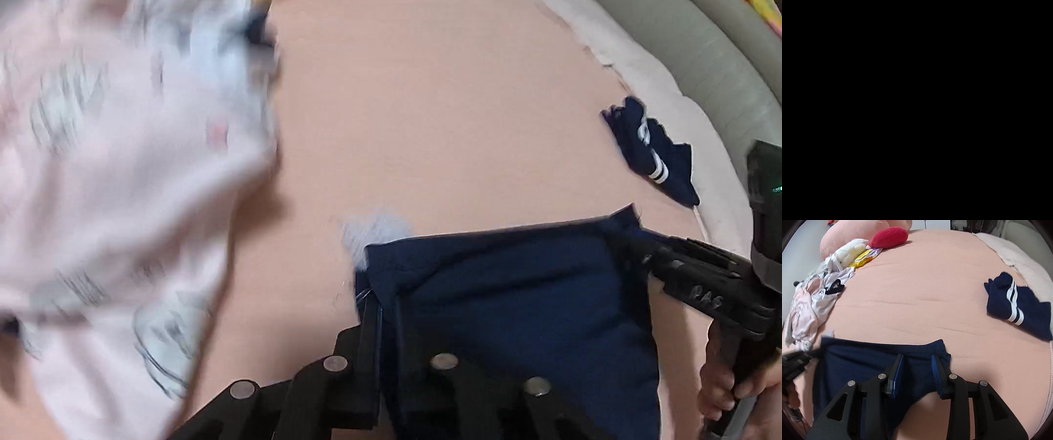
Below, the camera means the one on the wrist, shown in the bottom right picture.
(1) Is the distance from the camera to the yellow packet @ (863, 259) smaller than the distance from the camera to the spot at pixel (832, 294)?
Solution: Nope.
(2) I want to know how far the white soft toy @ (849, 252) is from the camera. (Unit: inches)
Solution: Depth: 11.1 in.
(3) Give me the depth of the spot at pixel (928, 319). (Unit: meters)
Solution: 0.156 m, roughly.
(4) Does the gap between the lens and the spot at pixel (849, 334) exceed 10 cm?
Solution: Yep.
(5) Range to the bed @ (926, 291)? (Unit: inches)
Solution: That's 7.3 in.
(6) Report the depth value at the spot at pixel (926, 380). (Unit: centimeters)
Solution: It's 11.4 cm away.
